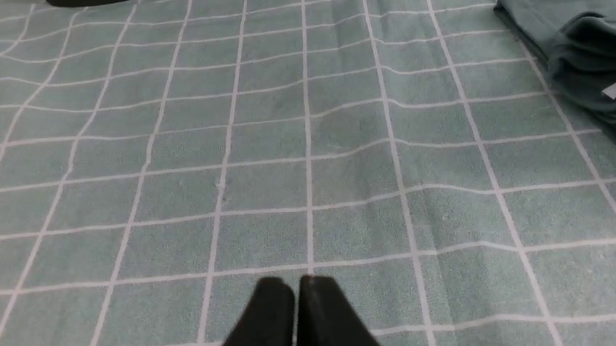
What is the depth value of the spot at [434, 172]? Its depth is about 339 mm.
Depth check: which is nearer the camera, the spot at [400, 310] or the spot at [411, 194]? That's the spot at [400, 310].
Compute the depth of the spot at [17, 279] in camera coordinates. Estimated at 320 mm.
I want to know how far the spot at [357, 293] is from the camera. 287 mm or so.
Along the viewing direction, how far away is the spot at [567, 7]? Depth: 445 mm.
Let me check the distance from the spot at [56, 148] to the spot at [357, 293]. approx 222 mm
